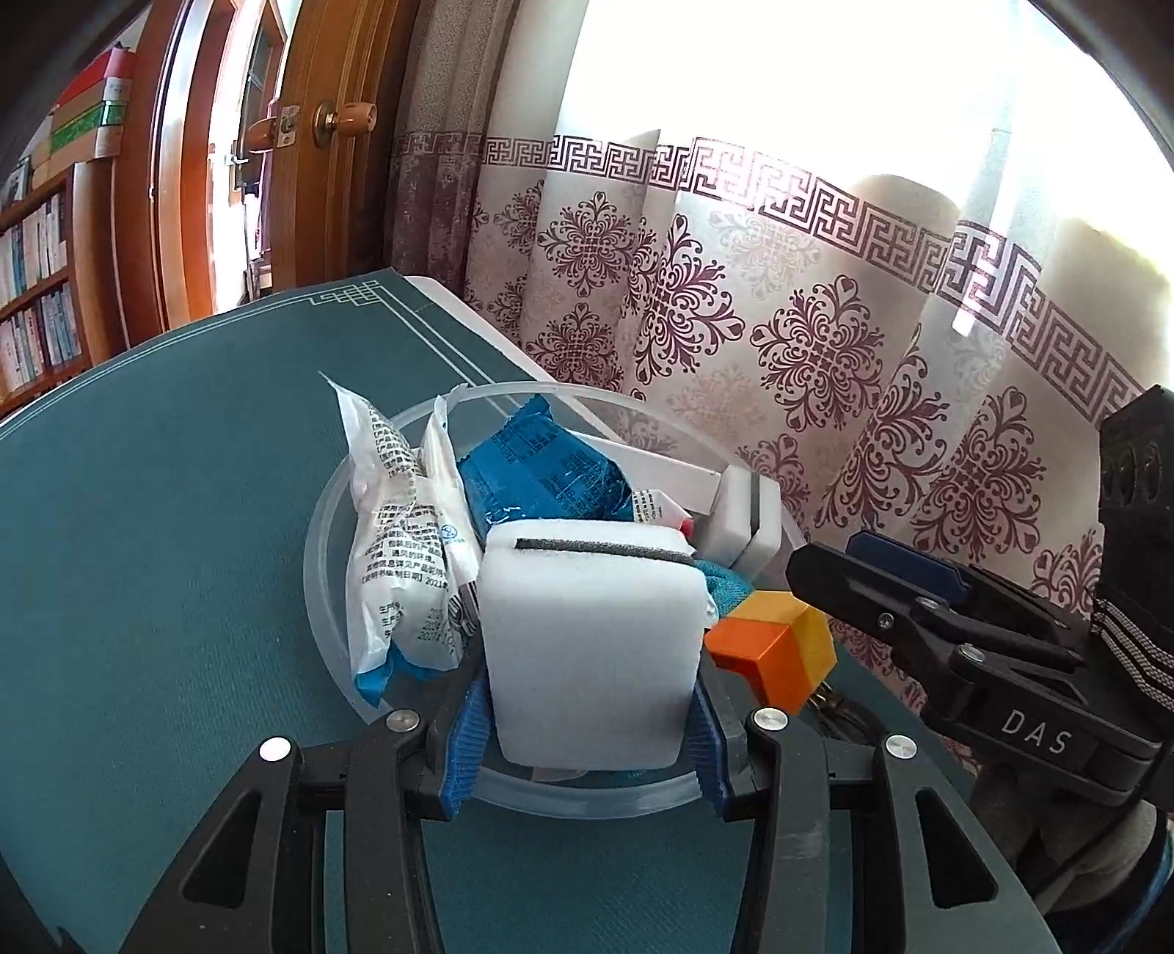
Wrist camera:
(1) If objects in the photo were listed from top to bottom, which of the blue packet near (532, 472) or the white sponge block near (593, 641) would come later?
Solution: The white sponge block.
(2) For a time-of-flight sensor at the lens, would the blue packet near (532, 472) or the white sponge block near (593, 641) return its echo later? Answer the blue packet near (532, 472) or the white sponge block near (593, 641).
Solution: The blue packet.
